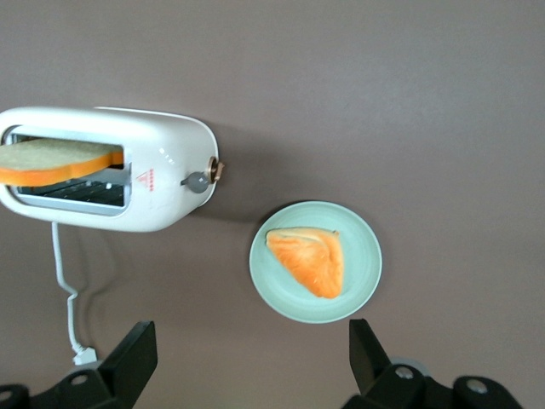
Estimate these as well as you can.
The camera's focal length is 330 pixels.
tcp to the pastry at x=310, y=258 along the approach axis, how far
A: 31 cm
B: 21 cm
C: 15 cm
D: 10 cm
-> A
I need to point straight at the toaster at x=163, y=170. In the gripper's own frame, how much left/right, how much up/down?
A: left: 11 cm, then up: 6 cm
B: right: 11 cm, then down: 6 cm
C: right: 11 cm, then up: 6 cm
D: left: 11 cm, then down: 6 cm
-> A
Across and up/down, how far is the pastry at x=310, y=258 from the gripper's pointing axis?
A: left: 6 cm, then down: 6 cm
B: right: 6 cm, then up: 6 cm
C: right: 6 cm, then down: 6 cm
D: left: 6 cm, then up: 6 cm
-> C
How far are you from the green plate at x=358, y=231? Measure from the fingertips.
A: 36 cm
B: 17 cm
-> A
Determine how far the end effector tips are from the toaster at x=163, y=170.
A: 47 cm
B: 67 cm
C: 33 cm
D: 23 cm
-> D
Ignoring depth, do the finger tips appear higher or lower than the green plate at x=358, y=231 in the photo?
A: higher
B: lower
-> B
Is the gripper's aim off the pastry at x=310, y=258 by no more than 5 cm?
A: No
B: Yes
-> A
